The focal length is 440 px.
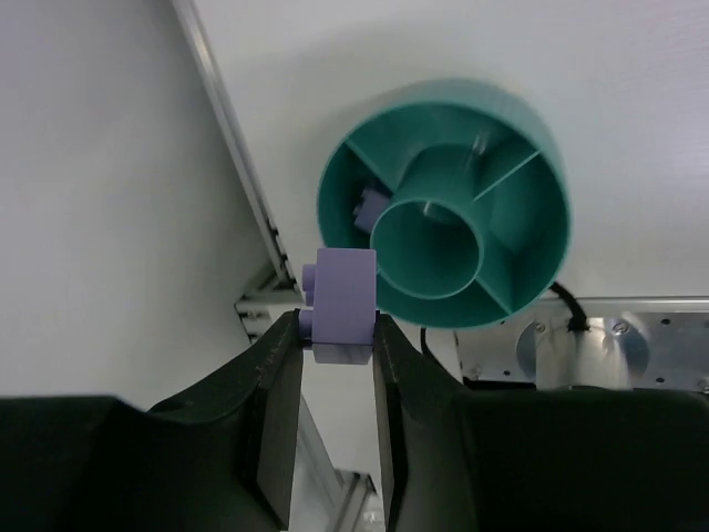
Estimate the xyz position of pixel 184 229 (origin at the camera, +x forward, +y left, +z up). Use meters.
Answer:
(0.431, 0.174, 0.036)

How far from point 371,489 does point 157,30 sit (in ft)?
1.928

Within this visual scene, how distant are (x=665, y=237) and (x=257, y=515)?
1.079 ft

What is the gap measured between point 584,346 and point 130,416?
1.153 feet

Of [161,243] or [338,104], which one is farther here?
[161,243]

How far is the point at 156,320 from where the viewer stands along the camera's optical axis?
1.320ft

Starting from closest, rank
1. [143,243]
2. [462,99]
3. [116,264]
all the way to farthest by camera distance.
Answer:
[462,99] < [116,264] < [143,243]

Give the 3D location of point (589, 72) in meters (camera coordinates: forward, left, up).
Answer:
(0.265, -0.143, 0.120)

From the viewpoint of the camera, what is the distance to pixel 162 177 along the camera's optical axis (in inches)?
16.07

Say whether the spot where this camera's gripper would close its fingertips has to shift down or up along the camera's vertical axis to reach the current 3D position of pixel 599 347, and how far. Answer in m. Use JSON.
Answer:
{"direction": "down", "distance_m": 0.043}

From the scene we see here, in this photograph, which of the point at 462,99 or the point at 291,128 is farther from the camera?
the point at 291,128

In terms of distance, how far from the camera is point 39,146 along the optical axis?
31.0 cm

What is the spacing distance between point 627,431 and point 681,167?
0.316 metres

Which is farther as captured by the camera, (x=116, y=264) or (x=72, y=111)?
(x=116, y=264)

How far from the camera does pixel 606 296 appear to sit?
33.8 cm

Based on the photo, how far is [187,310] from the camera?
435 mm

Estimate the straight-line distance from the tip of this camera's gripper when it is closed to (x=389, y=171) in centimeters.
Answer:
13.3

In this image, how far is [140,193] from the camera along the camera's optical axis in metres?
0.386

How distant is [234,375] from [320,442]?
0.524 meters

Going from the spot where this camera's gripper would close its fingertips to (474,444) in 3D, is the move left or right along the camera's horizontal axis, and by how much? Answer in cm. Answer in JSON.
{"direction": "right", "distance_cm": 1.6}

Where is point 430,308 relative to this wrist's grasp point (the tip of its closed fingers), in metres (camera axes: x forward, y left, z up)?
(0.145, -0.055, -0.010)

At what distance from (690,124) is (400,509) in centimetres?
30.0

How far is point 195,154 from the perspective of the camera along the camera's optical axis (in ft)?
1.448

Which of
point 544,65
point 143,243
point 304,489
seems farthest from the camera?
point 304,489

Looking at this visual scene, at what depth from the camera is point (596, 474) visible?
0.030m

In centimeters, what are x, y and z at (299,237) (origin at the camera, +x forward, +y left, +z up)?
(40.9, 5.5, 2.7)

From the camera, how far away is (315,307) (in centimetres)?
13.7
